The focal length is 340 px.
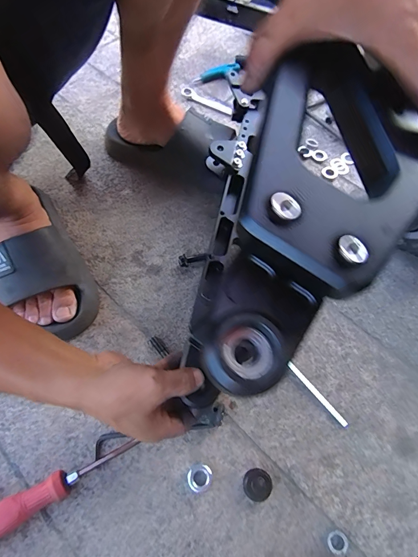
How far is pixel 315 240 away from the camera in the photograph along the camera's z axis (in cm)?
17.4

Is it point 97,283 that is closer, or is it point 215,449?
point 215,449

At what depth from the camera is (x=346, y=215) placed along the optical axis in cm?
17.9

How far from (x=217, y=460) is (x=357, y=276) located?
29.3cm

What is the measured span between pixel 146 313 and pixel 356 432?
0.289 meters

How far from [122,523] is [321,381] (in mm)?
268

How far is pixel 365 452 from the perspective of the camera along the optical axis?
0.382 meters

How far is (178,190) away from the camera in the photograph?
546 mm

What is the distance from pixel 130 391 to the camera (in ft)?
0.924

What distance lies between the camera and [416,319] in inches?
17.91

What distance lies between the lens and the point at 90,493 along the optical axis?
35.4 cm

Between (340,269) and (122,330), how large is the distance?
0.329 metres

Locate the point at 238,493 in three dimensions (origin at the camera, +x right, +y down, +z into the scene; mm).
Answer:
(31, 229, 359)

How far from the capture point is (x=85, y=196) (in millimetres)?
536

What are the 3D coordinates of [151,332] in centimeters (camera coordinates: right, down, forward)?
(-7.5, 6.9, 43.8)

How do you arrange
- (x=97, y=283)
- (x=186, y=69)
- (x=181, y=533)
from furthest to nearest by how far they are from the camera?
(x=186, y=69)
(x=97, y=283)
(x=181, y=533)

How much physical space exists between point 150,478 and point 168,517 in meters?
0.042

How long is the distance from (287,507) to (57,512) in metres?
0.240

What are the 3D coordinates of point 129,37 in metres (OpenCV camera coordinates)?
(-0.091, -0.273, 0.391)

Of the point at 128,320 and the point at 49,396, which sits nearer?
the point at 49,396

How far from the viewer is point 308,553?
1.111 ft

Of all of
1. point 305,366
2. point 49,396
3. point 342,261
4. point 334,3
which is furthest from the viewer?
point 305,366

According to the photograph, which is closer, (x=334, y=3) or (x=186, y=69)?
(x=334, y=3)
